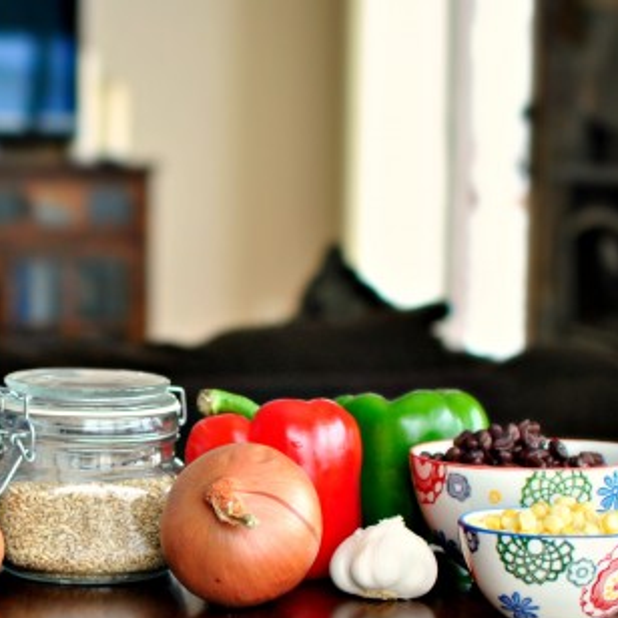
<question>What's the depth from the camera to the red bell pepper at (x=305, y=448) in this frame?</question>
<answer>1.42 m</answer>
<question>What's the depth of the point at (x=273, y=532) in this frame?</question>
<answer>1.34 m</answer>
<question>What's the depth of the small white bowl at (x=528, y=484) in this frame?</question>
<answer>1.37 m</answer>
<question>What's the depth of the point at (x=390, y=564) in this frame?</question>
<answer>1.38 m</answer>
